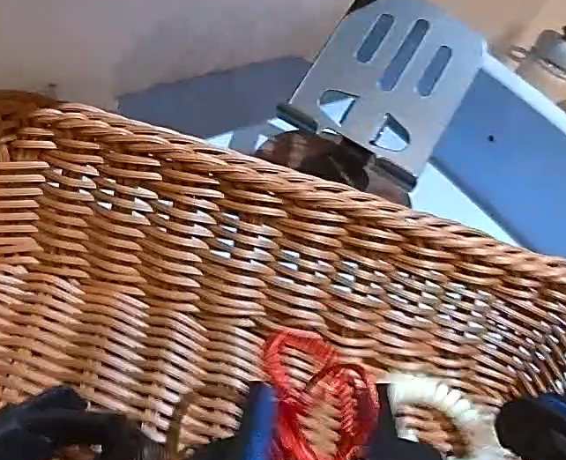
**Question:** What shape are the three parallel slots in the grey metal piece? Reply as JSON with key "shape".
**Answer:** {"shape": "elongated with rounded ends"}

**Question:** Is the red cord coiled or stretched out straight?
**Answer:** coiled in loops

**Question:** What depth would a depth sensor at the camera report for the wicker basket at (x=0, y=237) (inches)? Answer in JSON.
**Answer:** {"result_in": 7.6}

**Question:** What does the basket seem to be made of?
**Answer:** woven wicker

**Question:** How much distance separates the camera from the spot at (x=63, y=403) (inches)? Answer in JSON.
**Answer:** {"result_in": 5.4}

**Question:** Could you tell me how far apart the wicker basket at (x=0, y=237) and the spot at (x=19, y=34) really are (inches)? Answer in JSON.
**Answer:** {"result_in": 4.1}

